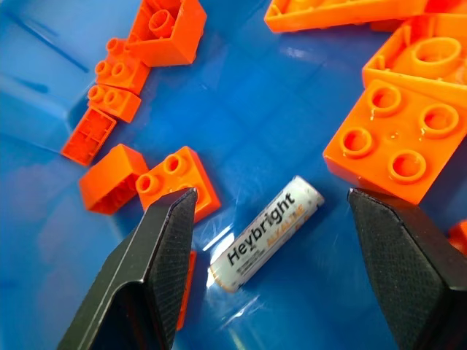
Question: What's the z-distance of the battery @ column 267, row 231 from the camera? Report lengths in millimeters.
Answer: Approximately 105 millimeters

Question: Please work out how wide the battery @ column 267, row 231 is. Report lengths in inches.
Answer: Approximately 0.5 inches

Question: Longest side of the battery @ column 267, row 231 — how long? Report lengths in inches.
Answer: Approximately 2.0 inches

